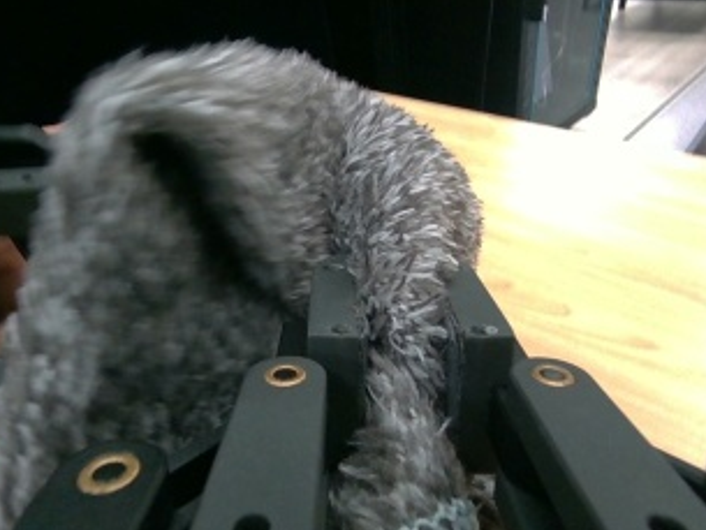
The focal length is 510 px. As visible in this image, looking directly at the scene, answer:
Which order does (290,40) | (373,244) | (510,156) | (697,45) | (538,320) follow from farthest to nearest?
(697,45)
(290,40)
(510,156)
(538,320)
(373,244)

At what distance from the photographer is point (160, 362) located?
0.091 m

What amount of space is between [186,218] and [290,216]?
0.83 inches

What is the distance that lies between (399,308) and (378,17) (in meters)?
1.477

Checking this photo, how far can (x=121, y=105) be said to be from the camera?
0.086m

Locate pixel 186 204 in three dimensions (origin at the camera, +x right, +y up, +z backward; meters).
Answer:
(-0.031, 0.011, -0.092)

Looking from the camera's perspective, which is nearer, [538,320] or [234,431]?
[234,431]

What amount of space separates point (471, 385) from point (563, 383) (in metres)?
0.013

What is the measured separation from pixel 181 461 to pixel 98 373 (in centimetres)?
3.0

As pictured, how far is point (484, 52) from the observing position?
1350 millimetres

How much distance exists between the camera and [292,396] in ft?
0.220

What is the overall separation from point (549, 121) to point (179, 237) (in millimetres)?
1904

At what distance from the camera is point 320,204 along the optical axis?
11.1 centimetres

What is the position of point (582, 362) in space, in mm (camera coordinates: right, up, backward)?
(128, -54, -281)

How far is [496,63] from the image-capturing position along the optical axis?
1.379 m

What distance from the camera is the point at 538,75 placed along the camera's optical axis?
1600mm

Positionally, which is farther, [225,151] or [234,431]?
[225,151]

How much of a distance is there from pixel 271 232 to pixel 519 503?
0.063m

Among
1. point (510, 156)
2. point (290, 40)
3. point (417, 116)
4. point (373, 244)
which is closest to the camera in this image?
point (373, 244)

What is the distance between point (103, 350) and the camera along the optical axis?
86 mm

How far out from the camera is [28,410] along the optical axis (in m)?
0.080

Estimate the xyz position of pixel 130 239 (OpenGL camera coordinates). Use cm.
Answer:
(-3.8, 0.4, -8.6)

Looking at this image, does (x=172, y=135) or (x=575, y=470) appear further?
(x=172, y=135)
